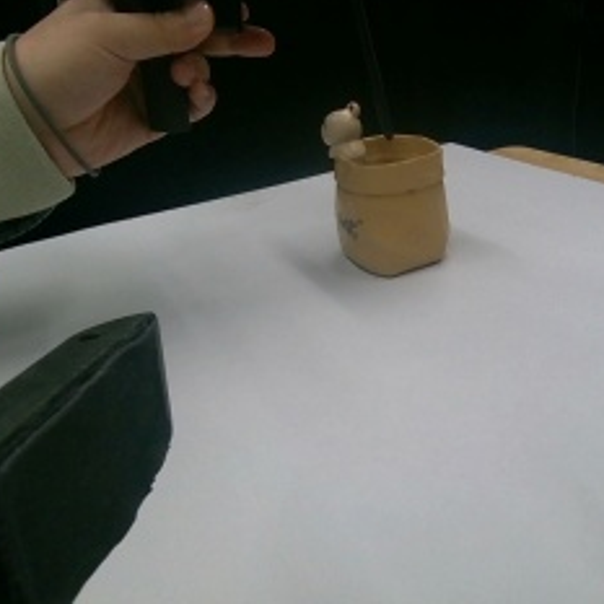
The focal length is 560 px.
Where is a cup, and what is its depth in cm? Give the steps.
Position in the image: (390, 200)
Endpoints: (338, 211), (444, 201)
Apparent size = √((444 - 338)² + (211 - 201)²) = 106 px
Actual size ≈ 7.0 cm
Distance from the camera = focal length × actual size / apparent size = 560 × 7.0 / 106 = 37.0 cm
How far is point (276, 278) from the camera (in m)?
0.393
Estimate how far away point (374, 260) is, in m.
0.372
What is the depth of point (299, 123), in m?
1.118
